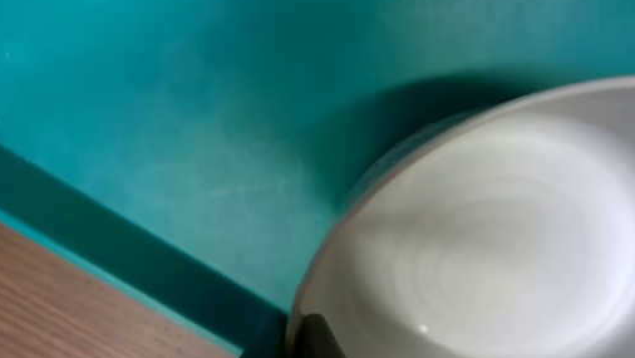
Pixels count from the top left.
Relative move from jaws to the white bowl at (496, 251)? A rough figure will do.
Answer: right by 6 centimetres; up by 1 centimetre; forward by 2 centimetres
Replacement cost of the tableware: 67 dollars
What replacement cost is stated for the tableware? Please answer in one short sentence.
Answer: The stated replacement cost is 67 dollars.
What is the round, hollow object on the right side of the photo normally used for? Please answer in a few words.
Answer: Holding food
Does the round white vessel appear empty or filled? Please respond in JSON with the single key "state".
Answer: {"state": "empty"}
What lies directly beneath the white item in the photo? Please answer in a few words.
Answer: A teal tray-like surface
